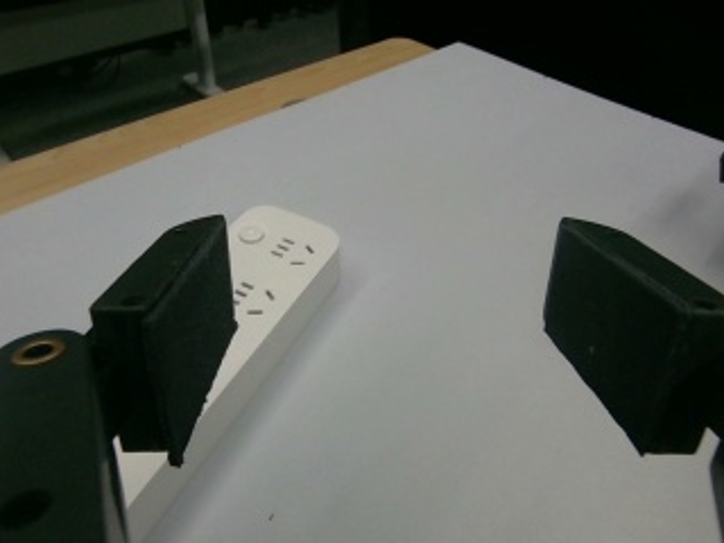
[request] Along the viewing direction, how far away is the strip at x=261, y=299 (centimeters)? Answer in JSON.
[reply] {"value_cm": 26.0}
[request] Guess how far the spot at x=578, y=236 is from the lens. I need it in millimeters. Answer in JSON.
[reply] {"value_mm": 99}
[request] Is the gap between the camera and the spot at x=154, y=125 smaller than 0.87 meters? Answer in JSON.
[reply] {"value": true}
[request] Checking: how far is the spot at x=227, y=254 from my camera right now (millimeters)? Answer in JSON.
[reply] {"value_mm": 109}
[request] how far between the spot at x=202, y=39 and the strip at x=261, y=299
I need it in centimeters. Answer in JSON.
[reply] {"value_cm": 169.3}
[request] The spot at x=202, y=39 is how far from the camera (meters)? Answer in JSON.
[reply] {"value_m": 1.664}
